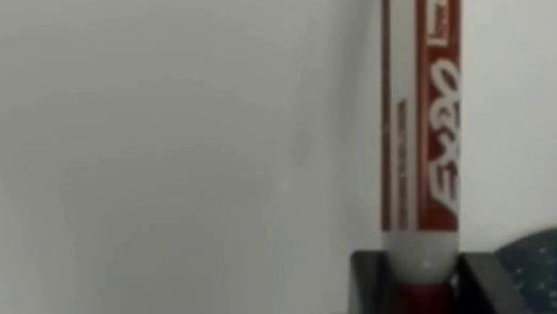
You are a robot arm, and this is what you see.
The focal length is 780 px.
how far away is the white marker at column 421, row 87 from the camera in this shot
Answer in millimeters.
160mm
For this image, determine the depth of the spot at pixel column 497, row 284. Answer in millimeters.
149mm
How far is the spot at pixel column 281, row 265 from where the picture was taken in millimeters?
251mm
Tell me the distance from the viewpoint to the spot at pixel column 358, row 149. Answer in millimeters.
233mm
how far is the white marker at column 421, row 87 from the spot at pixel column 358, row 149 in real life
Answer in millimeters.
74mm
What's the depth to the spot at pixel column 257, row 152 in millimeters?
228mm
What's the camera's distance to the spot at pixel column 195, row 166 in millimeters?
228mm
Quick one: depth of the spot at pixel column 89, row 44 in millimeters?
206mm
